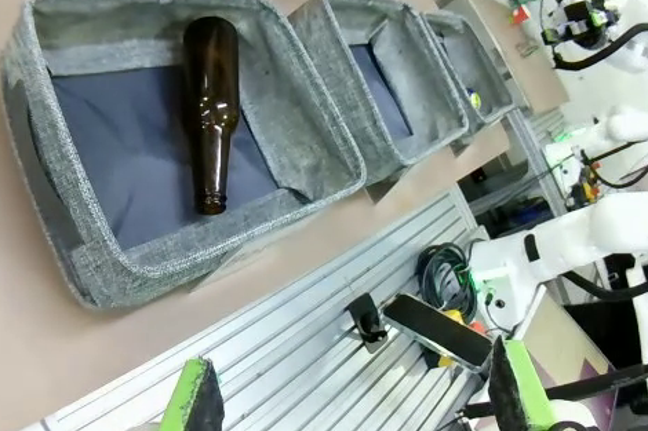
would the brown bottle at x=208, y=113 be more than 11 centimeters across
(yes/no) No.
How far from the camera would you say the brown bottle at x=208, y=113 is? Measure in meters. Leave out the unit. 0.414
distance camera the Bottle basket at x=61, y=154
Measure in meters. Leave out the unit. 0.287
